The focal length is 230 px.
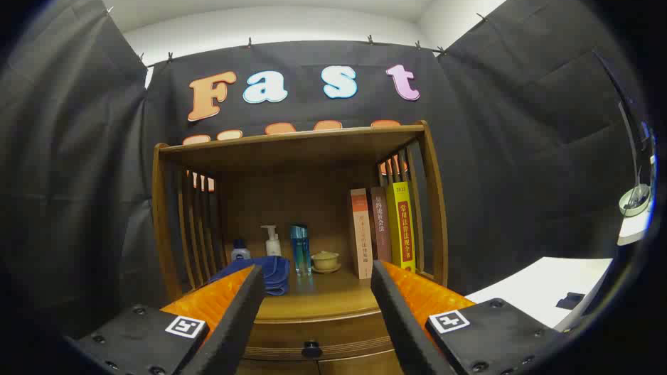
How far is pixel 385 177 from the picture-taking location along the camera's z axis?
2.692 ft

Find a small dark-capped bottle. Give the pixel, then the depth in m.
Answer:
[239,251], 0.680 m

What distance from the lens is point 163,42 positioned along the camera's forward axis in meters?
1.22

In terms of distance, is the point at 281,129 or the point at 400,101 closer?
the point at 281,129

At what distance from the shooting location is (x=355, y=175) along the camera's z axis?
2.678 ft

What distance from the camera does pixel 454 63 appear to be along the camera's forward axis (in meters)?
1.41

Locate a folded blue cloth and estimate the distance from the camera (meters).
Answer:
[273,273], 0.526 meters

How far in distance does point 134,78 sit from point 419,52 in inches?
82.13

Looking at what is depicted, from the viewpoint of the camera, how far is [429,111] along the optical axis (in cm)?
129.7

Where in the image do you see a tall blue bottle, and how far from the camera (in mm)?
(299,249), 696 mm

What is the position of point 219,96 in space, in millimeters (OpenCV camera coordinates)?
(-645, -596, 1119)

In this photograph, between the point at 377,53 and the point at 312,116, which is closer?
the point at 312,116

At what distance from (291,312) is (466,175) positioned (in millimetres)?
1253

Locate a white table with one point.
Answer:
(545,290)

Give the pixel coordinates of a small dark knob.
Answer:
[311,350]

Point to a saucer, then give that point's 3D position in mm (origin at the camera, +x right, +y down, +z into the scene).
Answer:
[326, 270], at (-19, 292, 674)

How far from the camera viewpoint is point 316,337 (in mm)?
360

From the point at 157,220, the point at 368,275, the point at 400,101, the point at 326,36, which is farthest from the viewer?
the point at 326,36

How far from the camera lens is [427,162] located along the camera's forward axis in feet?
1.56

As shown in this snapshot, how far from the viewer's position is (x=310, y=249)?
0.76 metres

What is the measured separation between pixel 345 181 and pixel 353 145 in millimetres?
288

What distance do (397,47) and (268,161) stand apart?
61.89 inches

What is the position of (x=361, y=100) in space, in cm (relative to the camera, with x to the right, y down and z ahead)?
(16.9, -56.6, 123.8)
